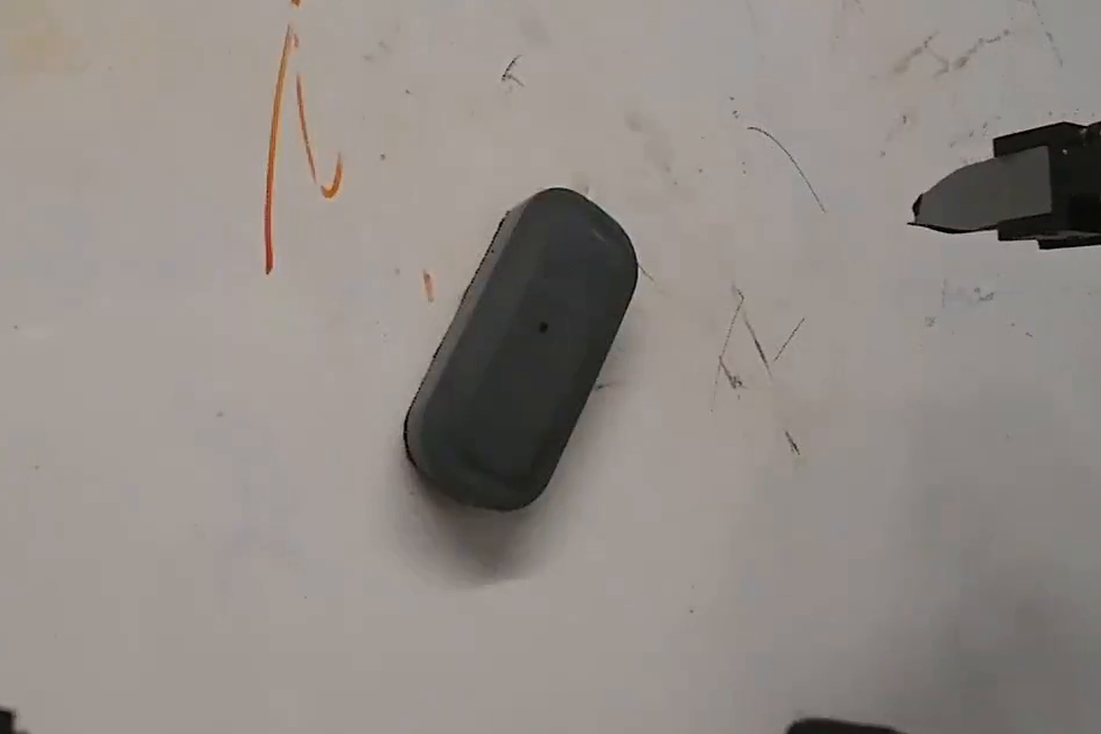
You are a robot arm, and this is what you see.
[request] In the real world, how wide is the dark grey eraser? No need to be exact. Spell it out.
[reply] Six centimetres
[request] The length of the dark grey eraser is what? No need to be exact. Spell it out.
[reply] Thirteen centimetres
